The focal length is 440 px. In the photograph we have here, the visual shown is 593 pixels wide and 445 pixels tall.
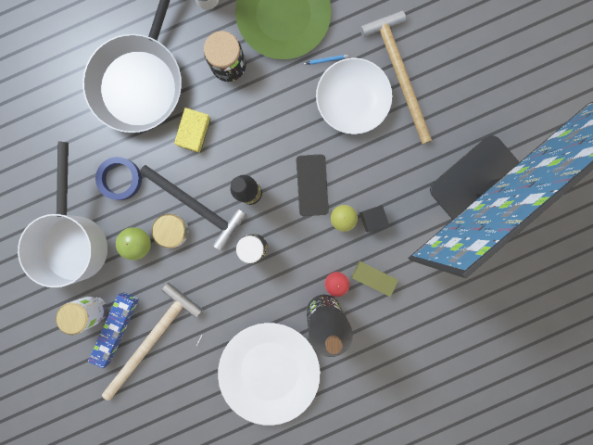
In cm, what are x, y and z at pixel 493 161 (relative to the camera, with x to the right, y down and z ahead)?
(49.2, -15.2, 110.0)

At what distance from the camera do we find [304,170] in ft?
3.620

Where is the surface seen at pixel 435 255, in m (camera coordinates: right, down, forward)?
(0.273, 0.064, 0.861)

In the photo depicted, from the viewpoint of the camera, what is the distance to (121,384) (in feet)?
3.587

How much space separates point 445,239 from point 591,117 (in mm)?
381

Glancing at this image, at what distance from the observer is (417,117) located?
1.087 metres

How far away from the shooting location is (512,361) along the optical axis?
1108mm

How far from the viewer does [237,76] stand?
1.092m

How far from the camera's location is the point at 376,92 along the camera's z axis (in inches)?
43.36

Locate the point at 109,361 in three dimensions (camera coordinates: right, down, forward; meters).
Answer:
(-0.466, 0.346, 1.098)

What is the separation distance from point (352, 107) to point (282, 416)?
792mm

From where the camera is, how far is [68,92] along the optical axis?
3.657 feet

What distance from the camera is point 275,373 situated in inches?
43.54

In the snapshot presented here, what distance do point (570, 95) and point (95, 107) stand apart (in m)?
1.186

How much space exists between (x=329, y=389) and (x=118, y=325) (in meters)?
0.546

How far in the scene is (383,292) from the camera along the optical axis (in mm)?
1083

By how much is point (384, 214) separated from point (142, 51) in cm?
72.9

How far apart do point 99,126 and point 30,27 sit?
308mm
